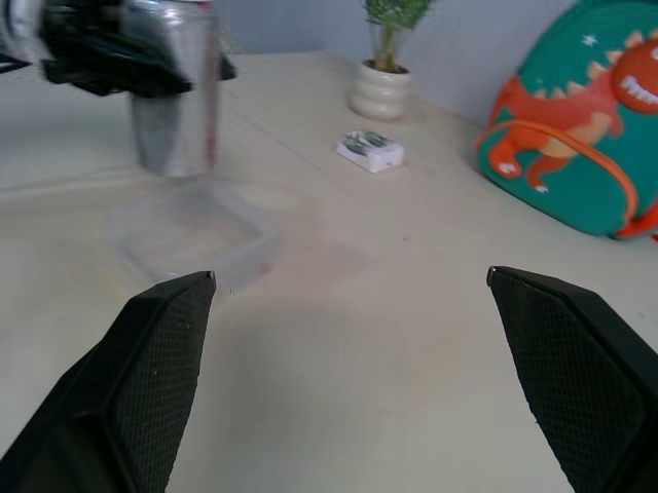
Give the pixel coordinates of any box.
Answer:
(196,231)
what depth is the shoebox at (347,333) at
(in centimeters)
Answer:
not in this picture
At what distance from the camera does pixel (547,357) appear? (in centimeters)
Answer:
7.7
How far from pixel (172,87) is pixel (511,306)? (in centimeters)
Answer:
24.4
